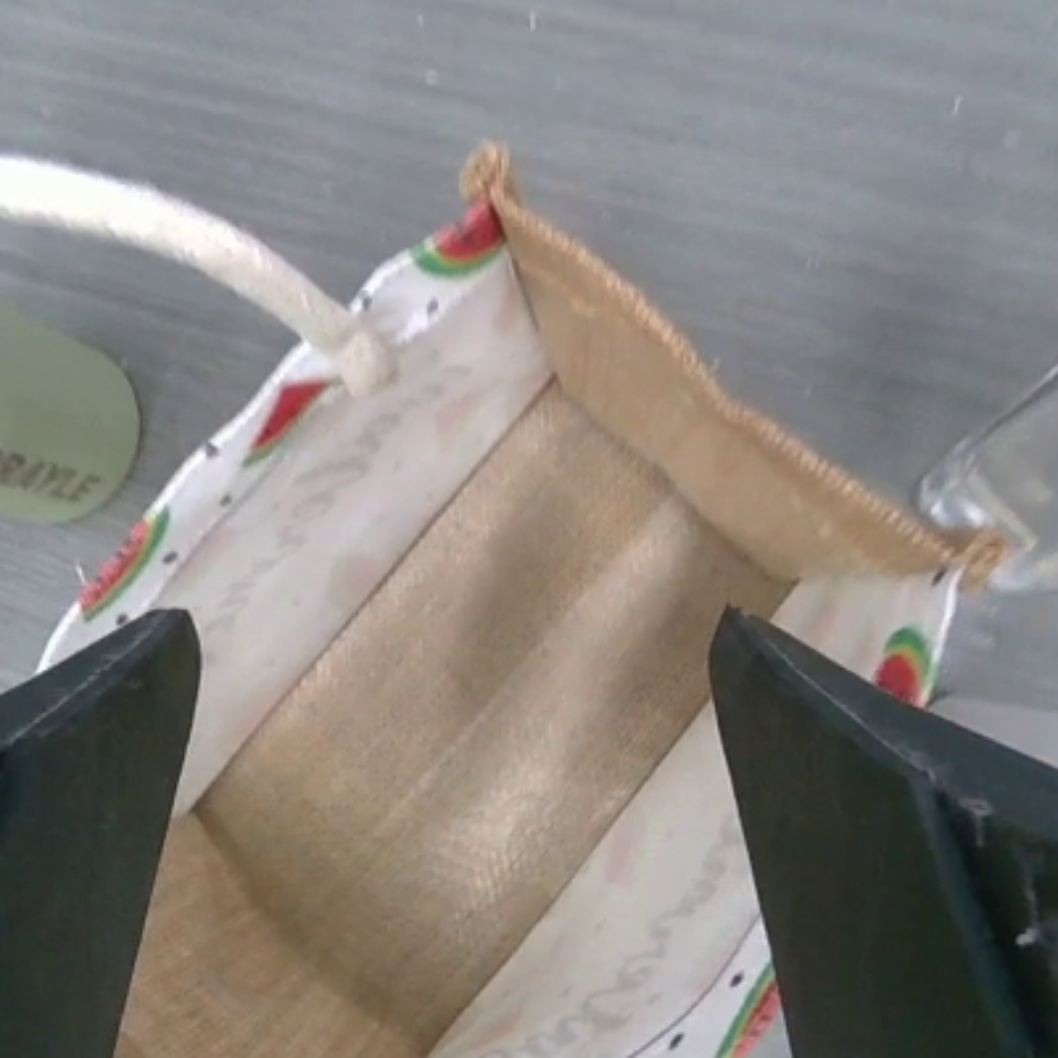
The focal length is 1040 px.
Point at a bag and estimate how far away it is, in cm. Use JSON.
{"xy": [455, 903], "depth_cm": 34.4}
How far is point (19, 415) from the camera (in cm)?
32.0
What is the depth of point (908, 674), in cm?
20.2
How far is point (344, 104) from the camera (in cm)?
39.1
